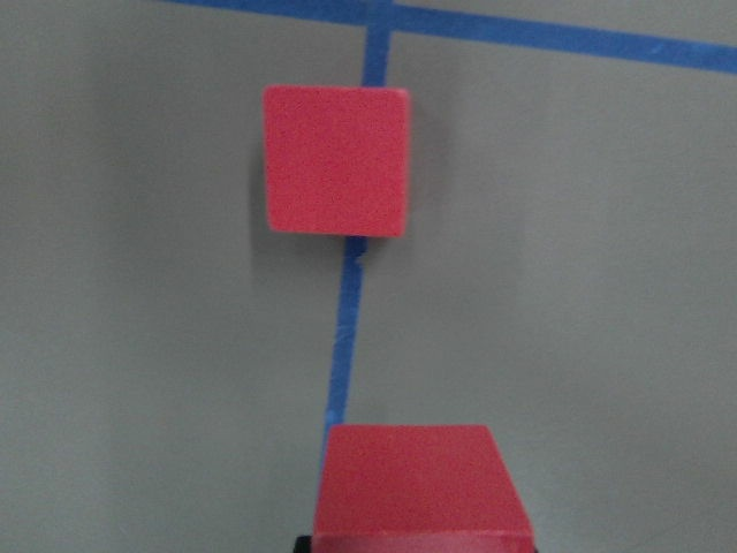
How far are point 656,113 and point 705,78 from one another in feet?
0.068

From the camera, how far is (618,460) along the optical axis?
0.253m

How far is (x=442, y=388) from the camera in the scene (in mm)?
250

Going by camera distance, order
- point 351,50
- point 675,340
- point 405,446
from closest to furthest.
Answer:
point 405,446 < point 351,50 < point 675,340

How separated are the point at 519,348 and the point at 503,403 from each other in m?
0.029

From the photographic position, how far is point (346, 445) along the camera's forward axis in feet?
0.478

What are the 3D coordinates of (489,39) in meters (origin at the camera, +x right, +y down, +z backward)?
(0.047, -0.090, -0.204)

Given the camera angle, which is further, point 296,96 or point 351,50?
point 351,50

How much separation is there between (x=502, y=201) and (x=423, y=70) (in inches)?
2.43

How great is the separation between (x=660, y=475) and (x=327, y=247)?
192 millimetres

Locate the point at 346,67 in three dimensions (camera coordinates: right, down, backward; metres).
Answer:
(-0.009, -0.082, -0.211)

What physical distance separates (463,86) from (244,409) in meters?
0.179

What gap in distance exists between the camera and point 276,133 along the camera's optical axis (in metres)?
0.179

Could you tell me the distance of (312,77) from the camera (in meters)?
0.213

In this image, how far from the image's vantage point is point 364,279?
23.7 cm

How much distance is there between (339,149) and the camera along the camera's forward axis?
0.179m

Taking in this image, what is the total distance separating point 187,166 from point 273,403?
4.65 inches

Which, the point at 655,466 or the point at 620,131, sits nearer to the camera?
the point at 620,131

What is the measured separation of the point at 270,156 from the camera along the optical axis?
182mm

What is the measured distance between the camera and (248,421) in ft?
0.863

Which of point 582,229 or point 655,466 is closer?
point 582,229

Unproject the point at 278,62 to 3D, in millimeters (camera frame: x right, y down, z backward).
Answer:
(-36, -85, -213)

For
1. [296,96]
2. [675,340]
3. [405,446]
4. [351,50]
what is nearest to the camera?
[405,446]
